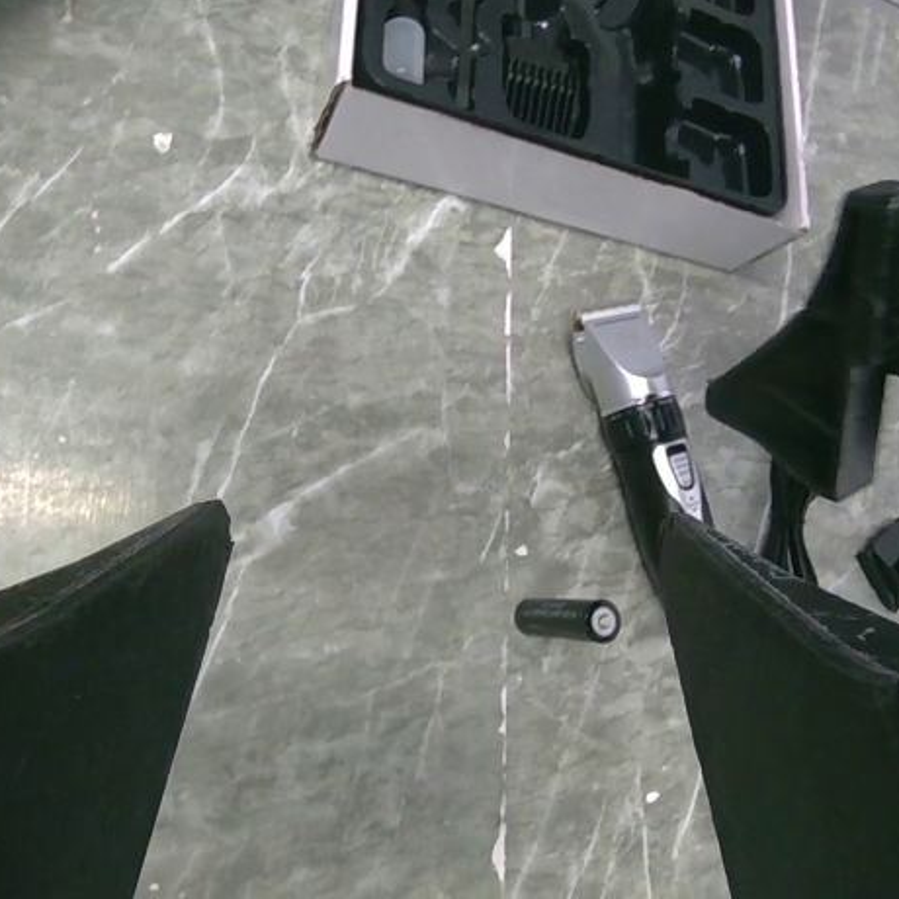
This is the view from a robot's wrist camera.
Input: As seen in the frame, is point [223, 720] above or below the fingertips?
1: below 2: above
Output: 1
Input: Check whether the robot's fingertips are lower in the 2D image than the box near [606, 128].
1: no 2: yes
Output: 2
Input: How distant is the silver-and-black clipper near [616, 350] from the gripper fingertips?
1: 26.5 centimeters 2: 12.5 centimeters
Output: 1
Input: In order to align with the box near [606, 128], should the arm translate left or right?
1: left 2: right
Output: 2
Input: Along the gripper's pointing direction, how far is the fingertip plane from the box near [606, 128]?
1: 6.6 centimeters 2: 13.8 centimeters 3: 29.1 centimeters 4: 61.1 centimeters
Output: 3
